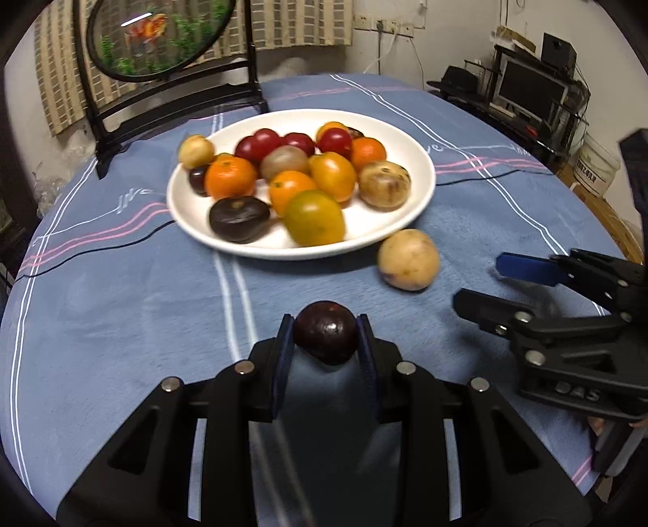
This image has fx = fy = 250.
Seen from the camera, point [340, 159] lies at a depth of 189 mm.
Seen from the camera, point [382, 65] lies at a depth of 950 mm.
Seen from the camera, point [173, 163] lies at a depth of 278 mm.
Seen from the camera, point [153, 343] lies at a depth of 133 mm.
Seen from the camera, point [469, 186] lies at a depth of 239 mm.
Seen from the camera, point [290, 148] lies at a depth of 193 mm.
